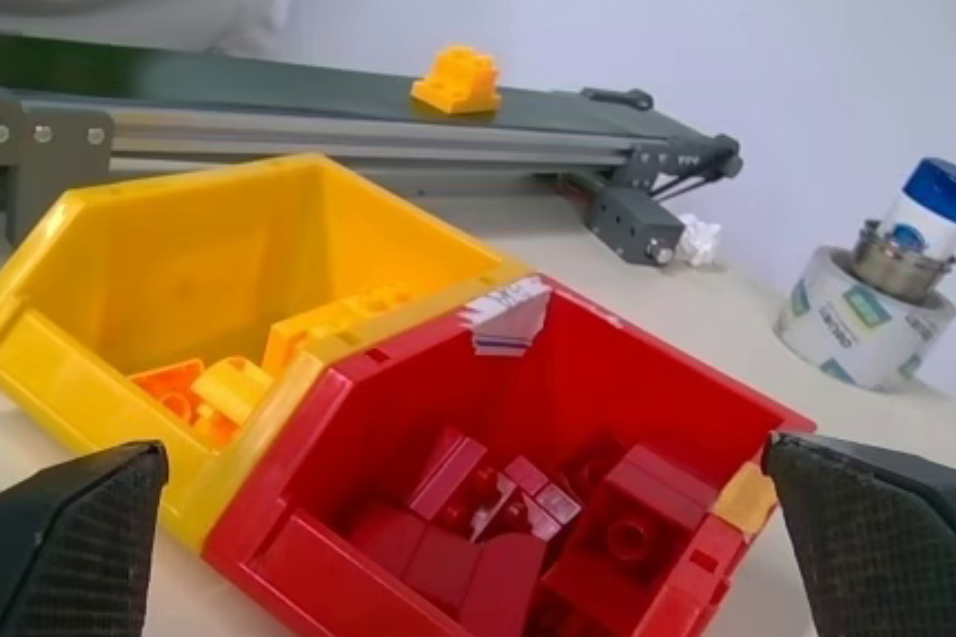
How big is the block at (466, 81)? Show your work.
Actual size ≈ 5.1 cm
Edge pixels: (418, 81), (495, 81)
Apparent size = 495 - 418 = 77 px
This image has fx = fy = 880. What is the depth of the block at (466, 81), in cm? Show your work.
Distance = focal length · actual size / apparent size = 880 · 5.1 / 77 = 58.3 cm
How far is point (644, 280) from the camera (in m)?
0.620
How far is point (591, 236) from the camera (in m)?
0.663
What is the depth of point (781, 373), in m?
0.550
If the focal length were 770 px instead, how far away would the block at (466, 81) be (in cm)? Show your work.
Distance = focal length · actual size / apparent size = 770 · 5.1 / 77 = 51.0 cm
